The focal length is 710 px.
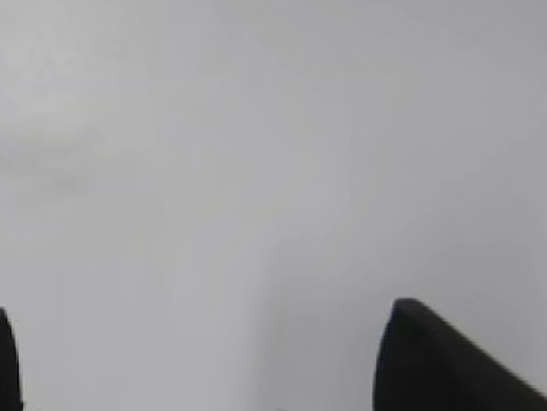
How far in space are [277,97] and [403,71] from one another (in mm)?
58

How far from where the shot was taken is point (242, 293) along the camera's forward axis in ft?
1.077

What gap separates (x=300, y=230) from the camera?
0.330 metres

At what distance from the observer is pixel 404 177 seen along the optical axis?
0.333m

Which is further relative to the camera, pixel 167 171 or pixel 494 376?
pixel 167 171

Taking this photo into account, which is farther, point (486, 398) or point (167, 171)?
point (167, 171)

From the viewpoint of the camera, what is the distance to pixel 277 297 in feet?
1.080

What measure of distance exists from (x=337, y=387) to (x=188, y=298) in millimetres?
80

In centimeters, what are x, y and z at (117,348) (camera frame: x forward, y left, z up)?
(32.4, 7.2, -6.6)

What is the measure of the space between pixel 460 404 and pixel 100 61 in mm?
270

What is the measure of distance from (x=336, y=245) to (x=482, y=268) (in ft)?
0.219

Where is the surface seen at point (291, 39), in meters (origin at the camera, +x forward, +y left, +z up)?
(0.329, -0.008, 0.076)

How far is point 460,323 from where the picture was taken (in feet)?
1.098

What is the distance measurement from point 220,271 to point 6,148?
0.115 meters

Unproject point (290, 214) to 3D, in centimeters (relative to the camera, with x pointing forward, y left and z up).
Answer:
(33.0, -0.8, -0.4)

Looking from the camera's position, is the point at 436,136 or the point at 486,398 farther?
the point at 436,136

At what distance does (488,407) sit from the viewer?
8.9cm

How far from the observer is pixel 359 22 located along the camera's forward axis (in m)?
0.331

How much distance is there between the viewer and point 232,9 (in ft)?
1.073

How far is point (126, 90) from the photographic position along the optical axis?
0.325 meters

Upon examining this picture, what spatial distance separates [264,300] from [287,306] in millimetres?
11
